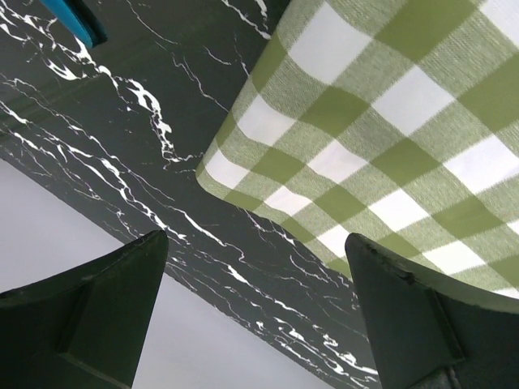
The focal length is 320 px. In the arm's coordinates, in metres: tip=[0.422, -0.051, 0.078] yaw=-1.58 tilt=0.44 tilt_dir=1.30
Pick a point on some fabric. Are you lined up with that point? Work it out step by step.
Fabric: pixel (370, 126)
Where the gripper would land: (299, 167)
Error right in the picture ~ 0.033 m
Error up in the picture ~ 0.036 m
Picture right, in the arm's axes = (cos(yaw), sin(yaw)) = (cos(-1.58), sin(-1.58)) = (-0.009, -1.000)
Picture up, in the arm's axes = (-sin(yaw), cos(yaw)) = (1.000, -0.009)
Move = error right * picture right + error up * picture up = 0.033 * (-0.009, -1.000) + 0.036 * (1.000, -0.009) = (0.036, -0.033) m
Goal = tip + move = (0.422, -0.051) + (0.036, -0.033) = (0.458, -0.084) m
Distance to move = sqrt(0.036**2 + (-0.033)**2) = 0.049 m
Lined up (within 0.02 m)? 0.049 >= 0.02, so no
